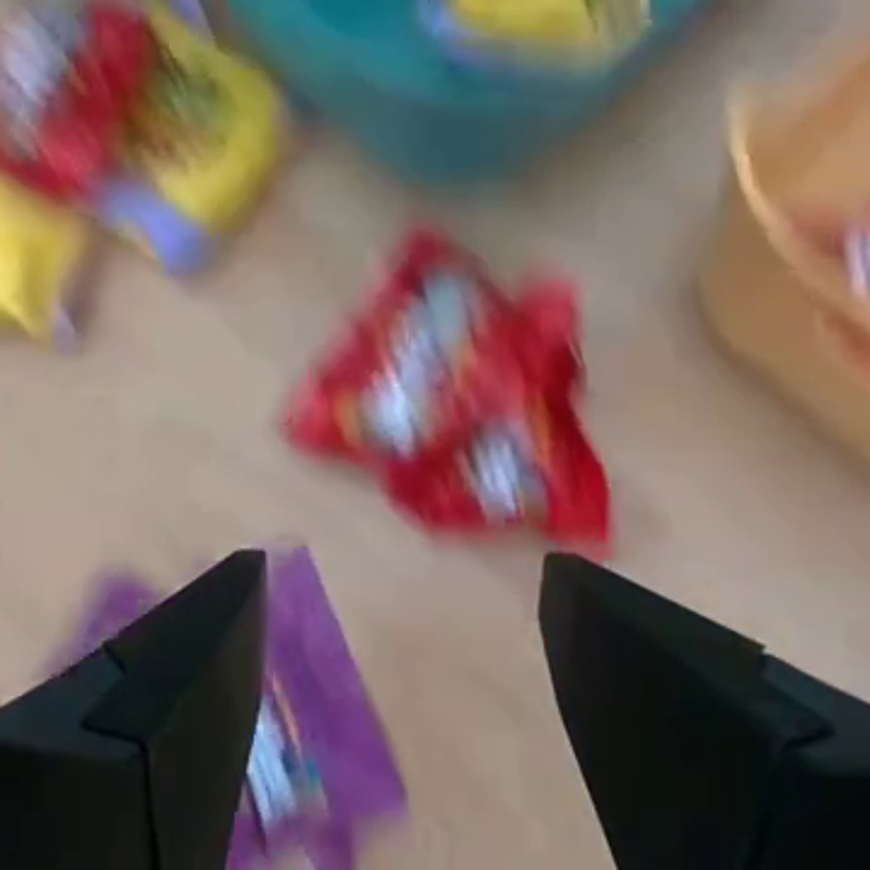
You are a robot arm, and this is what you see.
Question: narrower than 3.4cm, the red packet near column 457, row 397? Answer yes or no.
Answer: No.

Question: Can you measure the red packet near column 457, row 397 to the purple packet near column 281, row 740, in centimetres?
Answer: Approximately 11.0cm.

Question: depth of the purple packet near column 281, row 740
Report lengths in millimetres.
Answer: Approximately 222mm.

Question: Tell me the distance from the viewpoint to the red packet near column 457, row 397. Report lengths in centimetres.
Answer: Approximately 22.4cm.

